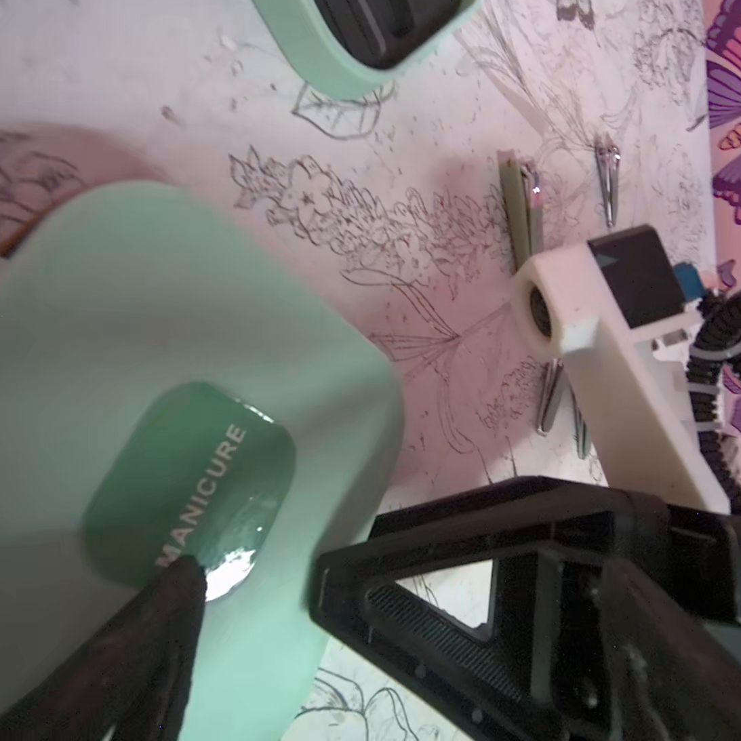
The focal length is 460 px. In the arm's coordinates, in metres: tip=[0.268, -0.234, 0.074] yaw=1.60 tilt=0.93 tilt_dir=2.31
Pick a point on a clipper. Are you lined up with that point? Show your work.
Clipper: pixel (520, 209)
Where the gripper would land if lowered straight down: (303, 537)
Gap right in the picture ≈ 0.128 m
Gap up in the picture ≈ 0.116 m
Picture right, in the arm's axes = (cos(yaw), sin(yaw)) = (cos(1.60), sin(1.60)) = (-0.029, 1.000)
Picture up, in the arm's axes = (-sin(yaw), cos(yaw)) = (-1.000, -0.029)
Move = gap right * picture right + gap up * picture up = 0.128 * (-0.029, 1.000) + 0.116 * (-1.000, -0.029) = (-0.120, 0.125) m
Goal = tip + move = (0.268, -0.234) + (-0.120, 0.125) = (0.148, -0.109) m
Length of the move = sqrt((-0.120)^2 + 0.125^2) = 0.173 m
Lined up (within 0.02 m)? 0.173 >= 0.02, so no
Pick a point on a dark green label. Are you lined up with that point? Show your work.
Dark green label: pixel (194, 477)
Where the gripper would land if lowered straight down: (303, 537)
Gap right in the picture ≈ -0.028 m
Gap up in the picture ≈ 0.019 m
Picture right, in the arm's axes = (cos(yaw), sin(yaw)) = (cos(1.60), sin(1.60)) = (-0.029, 1.000)
Picture up, in the arm's axes = (-sin(yaw), cos(yaw)) = (-1.000, -0.029)
Move = gap right * picture right + gap up * picture up = -0.028 * (-0.029, 1.000) + 0.019 * (-1.000, -0.029) = (-0.018, -0.029) m
Goal = tip + move = (0.268, -0.234) + (-0.018, -0.029) = (0.250, -0.263) m
Length of the move = sqrt((-0.018)^2 + (-0.029)^2) = 0.034 m
Lined up (within 0.02 m)? 0.034 >= 0.02, so no
